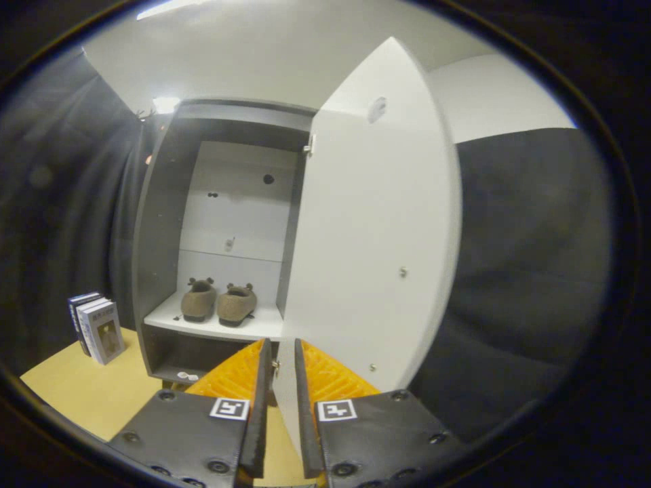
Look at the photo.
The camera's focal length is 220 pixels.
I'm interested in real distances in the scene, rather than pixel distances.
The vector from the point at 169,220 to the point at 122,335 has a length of six hundred sixty millimetres.
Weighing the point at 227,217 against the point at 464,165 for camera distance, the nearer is the point at 227,217.
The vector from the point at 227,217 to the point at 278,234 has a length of one hundred seventy-nine millimetres.
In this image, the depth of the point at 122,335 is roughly five hundred forty-six millimetres.
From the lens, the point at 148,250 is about three hundred fifty-eight millimetres away.
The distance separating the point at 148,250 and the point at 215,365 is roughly four hundred eight millimetres.
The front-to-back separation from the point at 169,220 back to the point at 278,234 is two hundred thirty-seven millimetres.
